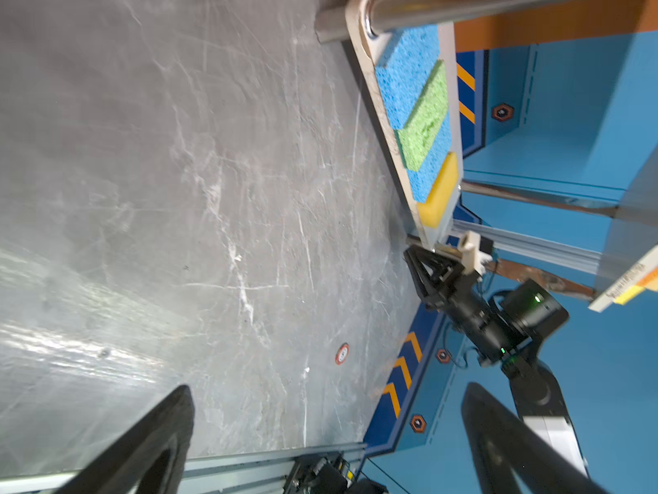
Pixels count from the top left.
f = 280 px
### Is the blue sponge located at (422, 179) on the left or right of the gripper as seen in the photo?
right

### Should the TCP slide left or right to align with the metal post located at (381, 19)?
right

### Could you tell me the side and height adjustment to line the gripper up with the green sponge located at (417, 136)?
right: 11.7 centimetres, then up: 4.3 centimetres

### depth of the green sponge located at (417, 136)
around 35.2 centimetres

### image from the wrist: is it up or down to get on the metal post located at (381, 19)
up

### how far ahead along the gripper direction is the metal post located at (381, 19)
around 23.9 centimetres

